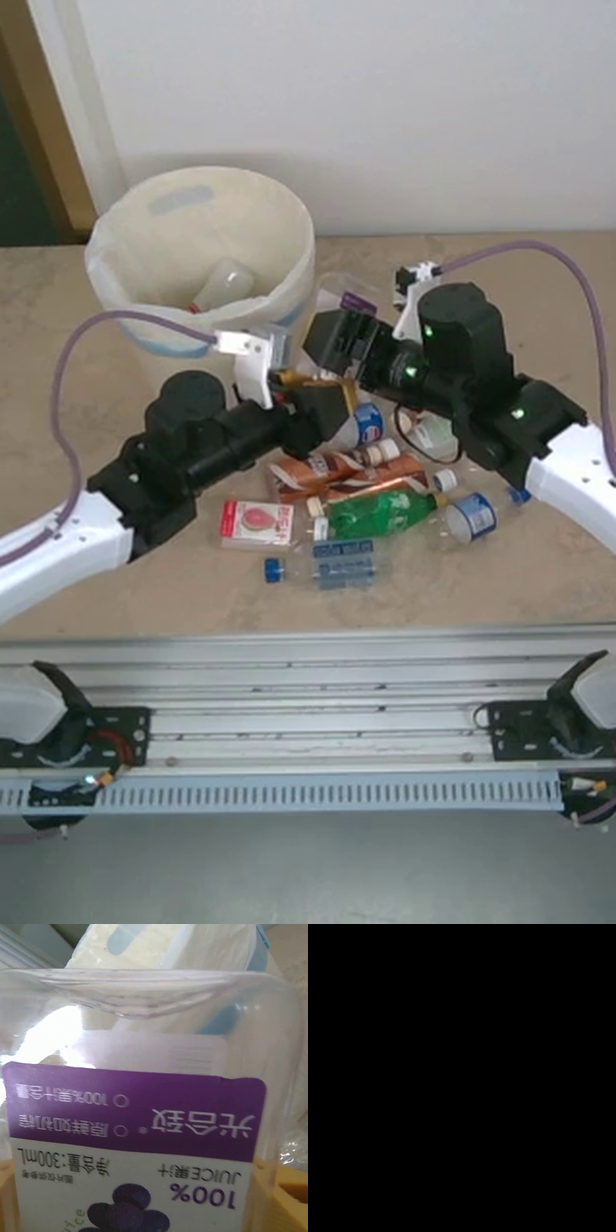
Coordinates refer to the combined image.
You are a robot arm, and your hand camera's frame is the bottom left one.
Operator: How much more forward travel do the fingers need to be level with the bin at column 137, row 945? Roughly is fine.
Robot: About 34cm along the axis.
